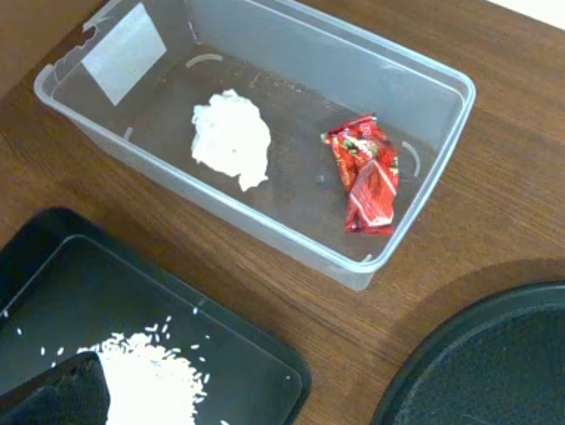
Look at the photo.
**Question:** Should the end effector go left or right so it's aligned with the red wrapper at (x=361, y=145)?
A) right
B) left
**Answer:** A

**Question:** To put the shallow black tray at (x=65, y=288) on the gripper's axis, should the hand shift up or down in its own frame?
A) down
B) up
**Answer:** A

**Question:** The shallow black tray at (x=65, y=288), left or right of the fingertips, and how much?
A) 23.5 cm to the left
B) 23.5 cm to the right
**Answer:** A

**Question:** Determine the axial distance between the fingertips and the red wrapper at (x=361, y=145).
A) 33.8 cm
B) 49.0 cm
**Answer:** A

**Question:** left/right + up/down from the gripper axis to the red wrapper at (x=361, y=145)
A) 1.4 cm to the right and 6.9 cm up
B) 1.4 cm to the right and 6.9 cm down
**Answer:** B

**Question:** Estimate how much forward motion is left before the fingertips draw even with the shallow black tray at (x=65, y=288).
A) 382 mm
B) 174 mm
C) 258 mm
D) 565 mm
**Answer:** C

